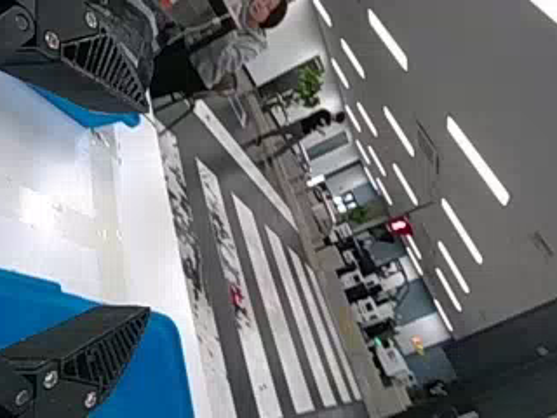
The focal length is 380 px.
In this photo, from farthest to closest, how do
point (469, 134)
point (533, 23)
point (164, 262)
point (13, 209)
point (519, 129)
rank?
point (469, 134)
point (519, 129)
point (533, 23)
point (164, 262)
point (13, 209)

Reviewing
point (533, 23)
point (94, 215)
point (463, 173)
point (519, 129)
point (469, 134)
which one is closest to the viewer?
point (94, 215)

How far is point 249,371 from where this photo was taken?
2.571 m

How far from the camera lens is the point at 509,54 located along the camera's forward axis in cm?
302.4

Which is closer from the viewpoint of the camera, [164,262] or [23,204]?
[23,204]

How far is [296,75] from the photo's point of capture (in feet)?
26.931

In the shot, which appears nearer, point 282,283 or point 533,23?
point 533,23

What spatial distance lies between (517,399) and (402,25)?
465.3 cm

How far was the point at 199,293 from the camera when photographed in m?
2.386

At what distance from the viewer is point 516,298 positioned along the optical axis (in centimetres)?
528.1

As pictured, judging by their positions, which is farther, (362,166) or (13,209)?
(362,166)

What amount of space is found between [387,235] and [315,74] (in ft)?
12.535

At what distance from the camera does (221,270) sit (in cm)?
289.5

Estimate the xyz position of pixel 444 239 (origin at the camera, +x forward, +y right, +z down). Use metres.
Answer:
(7.748, 3.434, 0.631)

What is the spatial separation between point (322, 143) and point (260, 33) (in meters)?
6.778

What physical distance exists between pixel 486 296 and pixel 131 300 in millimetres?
7503

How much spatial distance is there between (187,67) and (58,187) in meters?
1.968

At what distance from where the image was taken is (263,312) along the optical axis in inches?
132.53

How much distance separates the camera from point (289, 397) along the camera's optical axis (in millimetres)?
3054

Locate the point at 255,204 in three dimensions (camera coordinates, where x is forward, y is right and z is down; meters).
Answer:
(4.938, -0.303, -0.056)

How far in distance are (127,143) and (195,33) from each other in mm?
1546

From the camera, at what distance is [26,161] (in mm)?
441

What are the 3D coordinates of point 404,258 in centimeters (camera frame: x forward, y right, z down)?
(1061.1, 356.0, 140.2)
